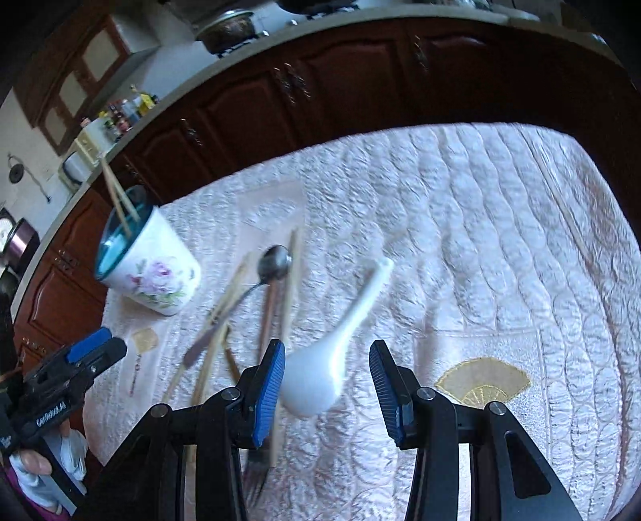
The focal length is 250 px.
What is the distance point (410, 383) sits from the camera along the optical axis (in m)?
0.085

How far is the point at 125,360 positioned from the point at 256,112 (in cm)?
80.4

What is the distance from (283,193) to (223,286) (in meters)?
0.130

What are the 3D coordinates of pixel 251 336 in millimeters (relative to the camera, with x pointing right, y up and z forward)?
(-66, -47, 219)

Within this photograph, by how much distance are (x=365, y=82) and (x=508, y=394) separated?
829mm

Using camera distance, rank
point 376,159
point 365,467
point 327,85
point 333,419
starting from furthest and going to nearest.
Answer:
point 327,85, point 376,159, point 333,419, point 365,467

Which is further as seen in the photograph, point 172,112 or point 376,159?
point 172,112

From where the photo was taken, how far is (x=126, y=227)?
0.251 m

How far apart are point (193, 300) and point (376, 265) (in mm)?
219

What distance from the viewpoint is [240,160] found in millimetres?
832

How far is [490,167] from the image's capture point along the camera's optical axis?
195 mm

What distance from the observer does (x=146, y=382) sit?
0.232 metres

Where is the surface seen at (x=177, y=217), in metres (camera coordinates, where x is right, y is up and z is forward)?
(-0.236, 0.111, 0.341)

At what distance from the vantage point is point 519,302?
147 mm

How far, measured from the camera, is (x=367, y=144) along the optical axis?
244 mm

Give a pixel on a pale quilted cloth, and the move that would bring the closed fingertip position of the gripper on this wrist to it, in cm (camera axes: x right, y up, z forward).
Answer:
(481, 241), offset (14.2, 7.6, 5.8)

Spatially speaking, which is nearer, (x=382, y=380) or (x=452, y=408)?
(x=452, y=408)

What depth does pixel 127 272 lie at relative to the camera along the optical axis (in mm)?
200
